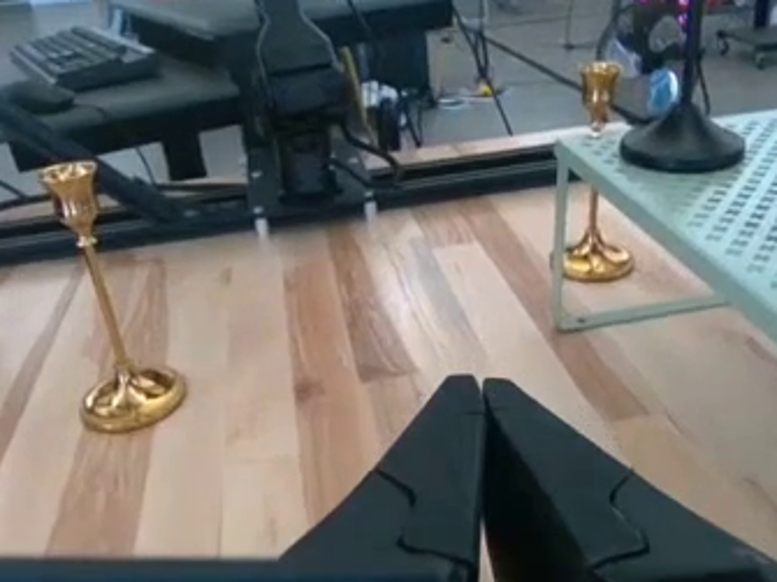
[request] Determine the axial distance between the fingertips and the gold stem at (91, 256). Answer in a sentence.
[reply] Along the tool axis, the gold stem at (91, 256) sits beyond the tool tip by 32.9 centimeters.
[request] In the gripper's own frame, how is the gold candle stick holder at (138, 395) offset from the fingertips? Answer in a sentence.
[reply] It's 18.4 centimeters to the left, 18.2 centimeters down and 32.8 centimeters forward.
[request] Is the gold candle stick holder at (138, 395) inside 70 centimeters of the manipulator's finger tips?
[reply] yes
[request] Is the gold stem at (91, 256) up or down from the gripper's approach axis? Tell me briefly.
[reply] It's down in the gripper's frame.
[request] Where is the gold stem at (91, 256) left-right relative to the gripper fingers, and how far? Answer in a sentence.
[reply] The sideways correction needed to align the end effector with the gold stem at (91, 256) is 20.0 centimeters to the left.
